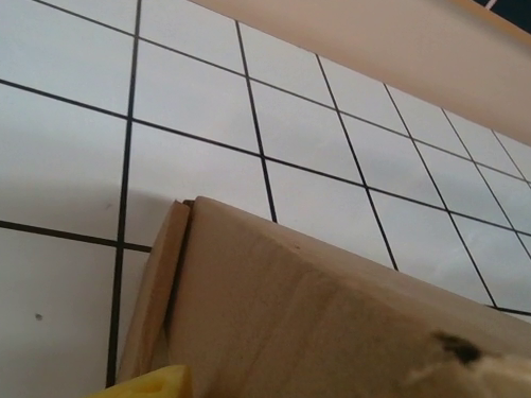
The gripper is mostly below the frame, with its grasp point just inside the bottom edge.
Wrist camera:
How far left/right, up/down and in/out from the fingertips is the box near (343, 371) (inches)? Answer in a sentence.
Your fingertips get to the box if you move the hand 0.6 in to the right, 1.1 in up and 1.0 in back.
